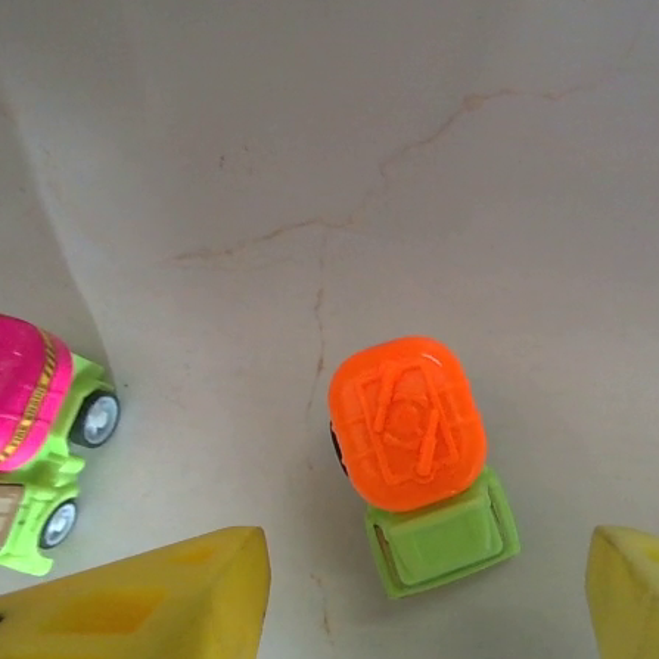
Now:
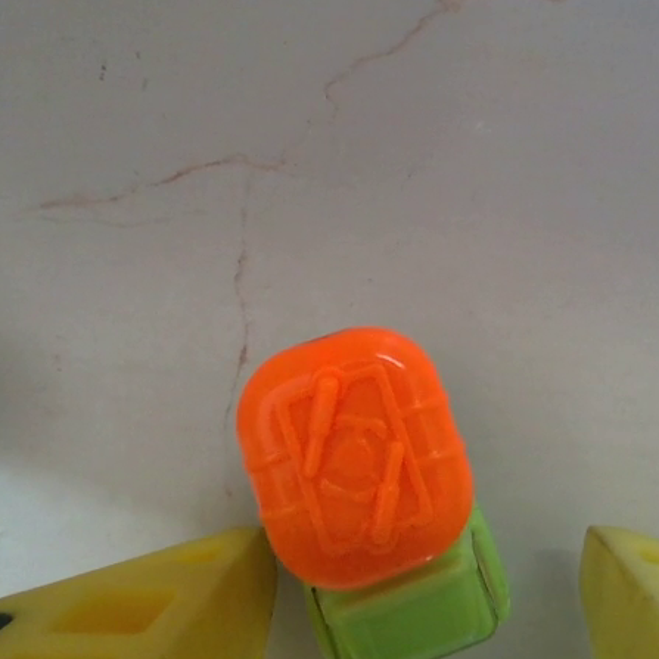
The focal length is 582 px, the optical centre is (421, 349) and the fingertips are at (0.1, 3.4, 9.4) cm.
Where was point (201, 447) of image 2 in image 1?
[289, 431]
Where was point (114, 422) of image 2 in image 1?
[226, 413]
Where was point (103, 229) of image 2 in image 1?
[220, 273]
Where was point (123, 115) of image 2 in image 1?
[235, 192]
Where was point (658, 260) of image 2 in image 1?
[634, 293]
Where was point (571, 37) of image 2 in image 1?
[565, 126]
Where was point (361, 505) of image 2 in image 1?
[411, 450]
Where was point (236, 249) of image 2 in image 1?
[316, 287]
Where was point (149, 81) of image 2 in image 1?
[254, 167]
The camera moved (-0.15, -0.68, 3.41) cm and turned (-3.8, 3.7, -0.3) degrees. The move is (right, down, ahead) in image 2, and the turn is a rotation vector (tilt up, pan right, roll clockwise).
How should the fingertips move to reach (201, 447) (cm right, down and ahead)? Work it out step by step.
Match in image 1: (289, 431)
Lens distortion: small
Corrected for the turn = (289, 431) rotated by (3.8, -3.7, 0.3) degrees = (250, 392)
Shift in y = 392 - 447 = -55 px
Pixels from centre = 392 - 349 = 43 px
Depth = (focal length * move down - pixels from centre * move ahead) / shift = (582 * (-0.68) - 43 * 3.41) / (-55) = (-395.76 - 146.63) / (-55) = -542.39 / (-55) = 9.9 cm
Right of the camera = (x - centre x) * depth / focal length = (201 - 421) * 9.9 / 582 = -3.7 cm
Down from the camera = (y - centre y) * depth / focal length = (447 - 349) * 9.9 / 582 = 1.7 cm
From the fingertips = (right, down, depth) - fingertips = (-3.7, 1.7, 9.9) - (0.1, 3.4, 9.4) = (-3.8, -1.7, 0.5) cm
Between the fingers? maybe
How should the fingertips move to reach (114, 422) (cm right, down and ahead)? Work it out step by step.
Match in image 1: (226, 413)
Lens distortion: small
Corrected for the turn = (226, 413) rotated by (3.8, -3.7, 0.3) degrees = (184, 374)
Shift in x = 184 - 114 = 70 px
Pixels from centre = 184 - 421 = -237 px
Depth = (focal length * move right - pixels from centre * move ahead) / shift = (582 * (-0.15) - (-237) * 3.41) / 70 = (-87.3 - (-808.17)) / 70 = 720.87 / 70 = 10.3 cm
Right of the camera = (x - centre x) * depth / focal length = (114 - 421) * 10.3 / 582 = -5.4 cm
Down from the camera = (y - centre y) * depth / focal length = (422 - 349) * 10.3 / 582 = 1.3 cm
From the fingertips = (right, down, depth) - fingertips = (-5.4, 1.3, 10.3) - (0.1, 3.4, 9.4) = (-5.5, -2.1, 0.9) cm
Between the fingers? no
